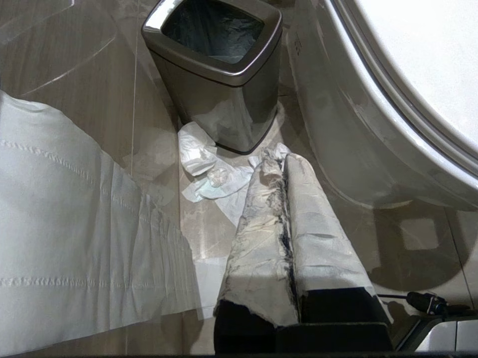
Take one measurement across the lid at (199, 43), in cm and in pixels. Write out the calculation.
Real size ≈ 22.7 cm
Edges: (146, 43), (277, 43)
Size in the image = 277 - 146 = 131 px
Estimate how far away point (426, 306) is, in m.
0.52
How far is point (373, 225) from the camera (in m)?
0.73
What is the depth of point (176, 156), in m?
0.79
